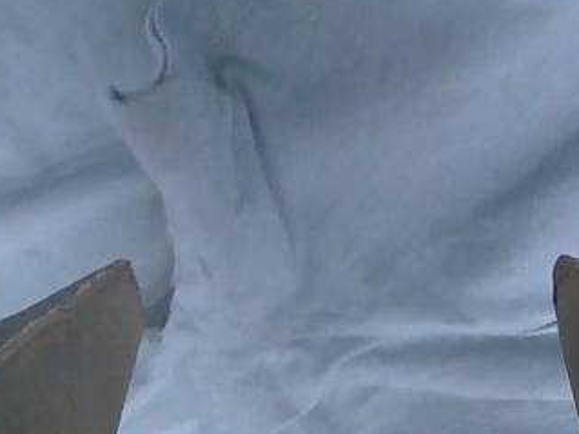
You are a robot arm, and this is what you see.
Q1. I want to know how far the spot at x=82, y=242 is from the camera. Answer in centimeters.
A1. 24.4 cm.

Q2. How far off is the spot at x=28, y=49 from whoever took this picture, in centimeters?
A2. 21.8 cm.

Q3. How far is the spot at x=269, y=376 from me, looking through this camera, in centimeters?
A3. 26.2 cm.

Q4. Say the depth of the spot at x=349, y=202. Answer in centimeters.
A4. 22.6 cm.

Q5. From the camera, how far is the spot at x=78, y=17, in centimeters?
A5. 21.0 cm.

